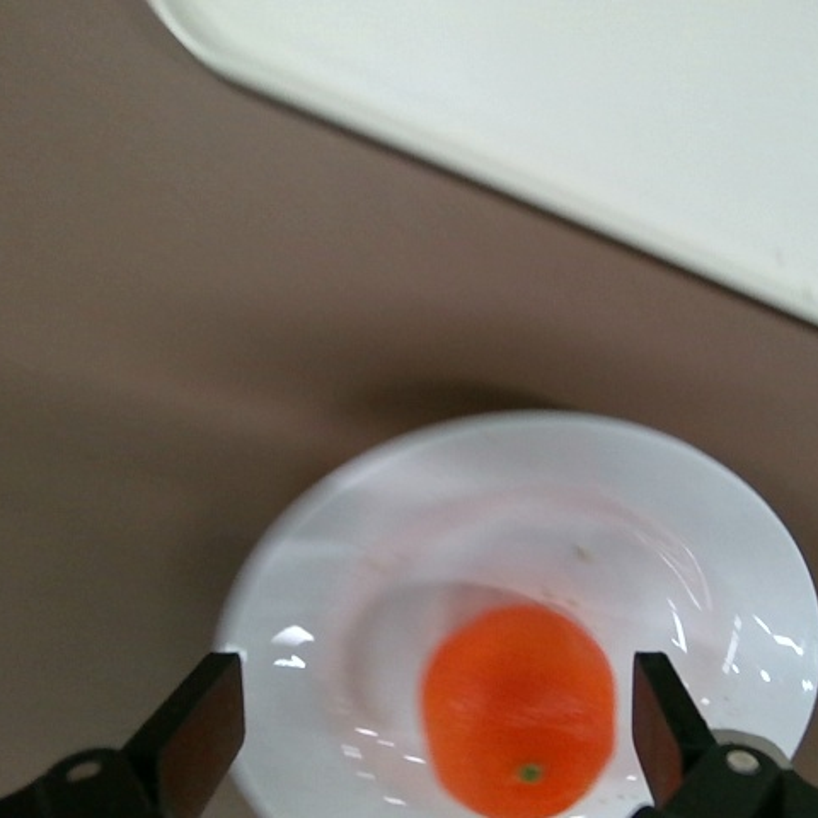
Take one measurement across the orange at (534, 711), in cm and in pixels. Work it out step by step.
Actual size ≈ 7.0 cm
Opposite edges: (423, 711), (614, 711)
Apparent size = 614 - 423 = 191 px
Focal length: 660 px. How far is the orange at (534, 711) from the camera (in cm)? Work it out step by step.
Distance = focal length * actual size / apparent size = 660 * 7.0 / 191 = 24.2 cm
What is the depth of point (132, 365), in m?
0.228
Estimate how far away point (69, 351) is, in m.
0.225
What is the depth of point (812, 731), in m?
0.309
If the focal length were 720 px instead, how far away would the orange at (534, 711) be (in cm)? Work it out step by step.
Distance = focal length * actual size / apparent size = 720 * 7.0 / 191 = 26.4 cm
